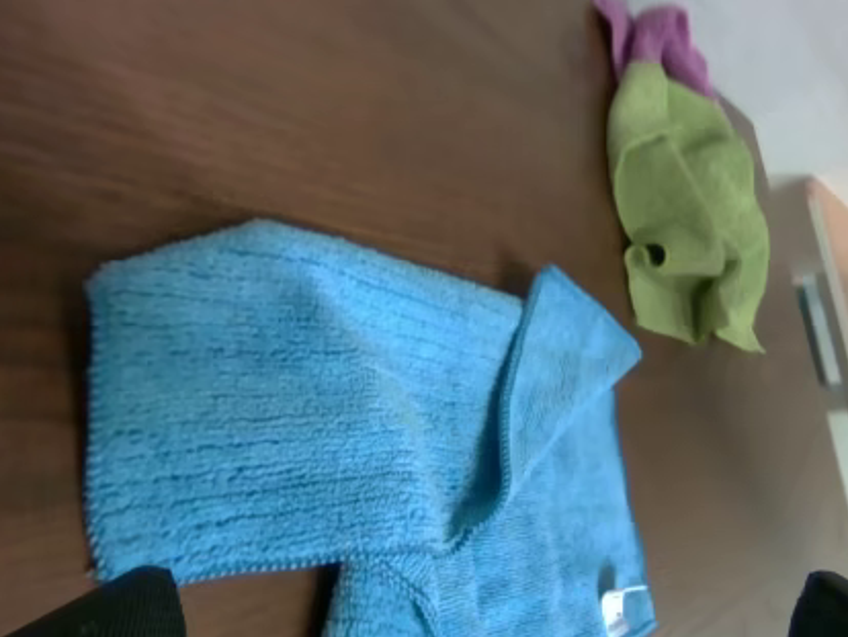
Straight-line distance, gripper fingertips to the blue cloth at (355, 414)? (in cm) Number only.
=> 14
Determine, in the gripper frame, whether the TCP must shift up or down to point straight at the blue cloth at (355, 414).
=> down
